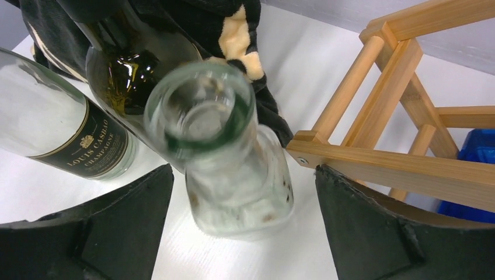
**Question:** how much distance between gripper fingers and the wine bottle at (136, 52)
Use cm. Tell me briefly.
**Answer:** Measured at the fingertips, my distance to the wine bottle at (136, 52) is 8.7 centimeters.

